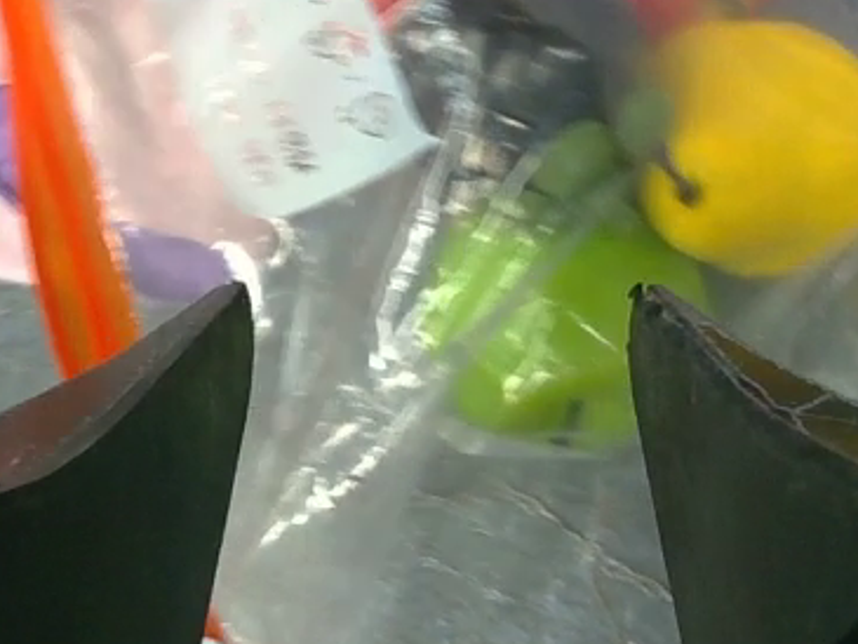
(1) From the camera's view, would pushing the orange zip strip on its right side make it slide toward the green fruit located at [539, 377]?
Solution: No.
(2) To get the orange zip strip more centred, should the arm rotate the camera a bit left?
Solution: Yes.
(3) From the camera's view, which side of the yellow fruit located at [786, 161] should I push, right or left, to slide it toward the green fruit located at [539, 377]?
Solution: Right.
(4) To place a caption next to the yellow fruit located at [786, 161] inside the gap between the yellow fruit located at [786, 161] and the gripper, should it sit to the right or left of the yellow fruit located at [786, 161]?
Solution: Left.
